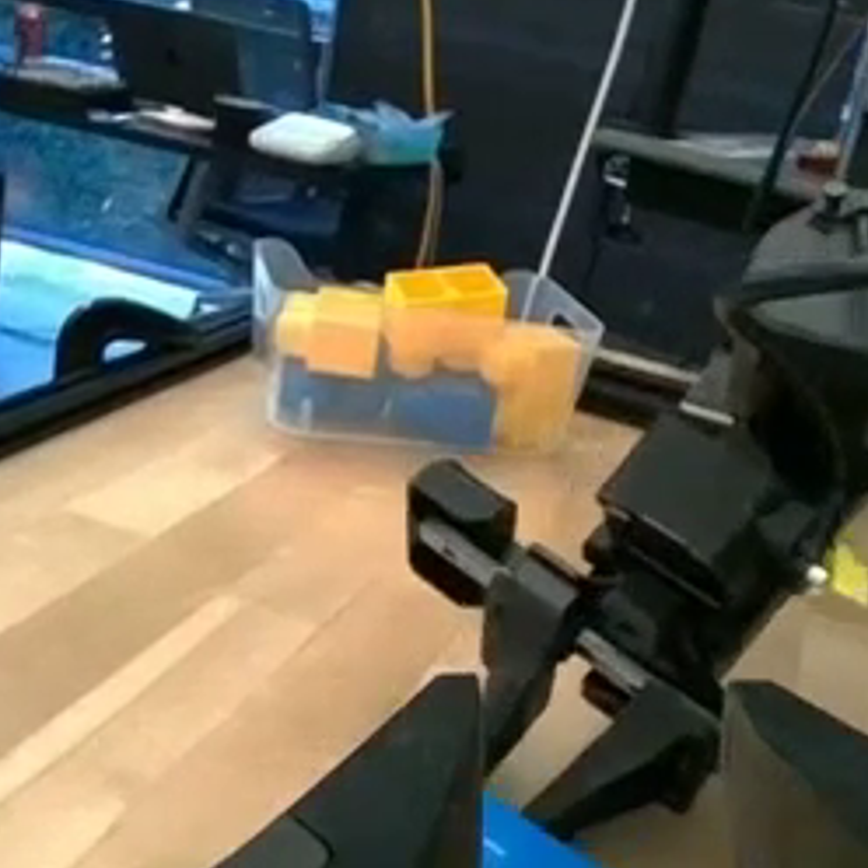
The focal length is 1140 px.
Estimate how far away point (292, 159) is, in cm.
208.4
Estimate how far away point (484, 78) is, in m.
3.063
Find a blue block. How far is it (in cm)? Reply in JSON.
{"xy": [442, 404], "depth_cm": 65.7}
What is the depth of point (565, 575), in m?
0.374
